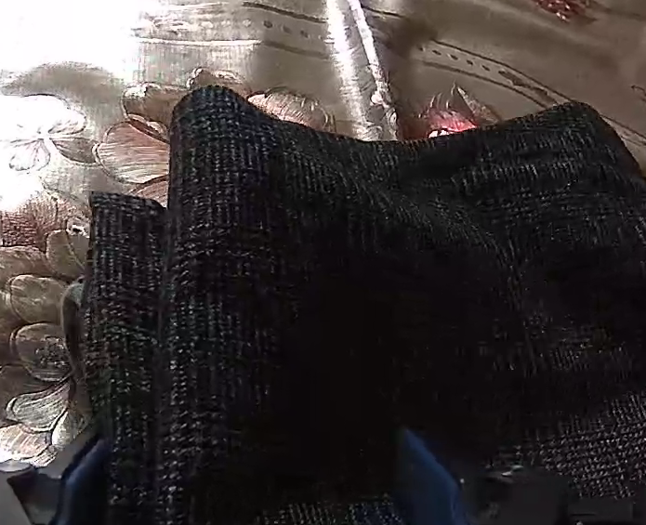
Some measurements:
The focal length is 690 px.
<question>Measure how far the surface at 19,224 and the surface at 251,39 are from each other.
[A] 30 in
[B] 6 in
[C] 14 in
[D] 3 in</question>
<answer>B</answer>
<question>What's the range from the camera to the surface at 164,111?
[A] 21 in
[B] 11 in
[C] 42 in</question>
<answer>B</answer>
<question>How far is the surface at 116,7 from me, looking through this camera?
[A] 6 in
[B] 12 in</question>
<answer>B</answer>
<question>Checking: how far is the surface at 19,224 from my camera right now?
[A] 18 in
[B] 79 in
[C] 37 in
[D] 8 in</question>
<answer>D</answer>
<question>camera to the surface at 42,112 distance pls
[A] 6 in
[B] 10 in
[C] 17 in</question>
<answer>B</answer>
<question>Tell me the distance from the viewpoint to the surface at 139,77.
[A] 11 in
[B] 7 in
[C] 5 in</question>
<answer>A</answer>
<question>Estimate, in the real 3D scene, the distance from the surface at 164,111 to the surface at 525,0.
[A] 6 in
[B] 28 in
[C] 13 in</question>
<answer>C</answer>
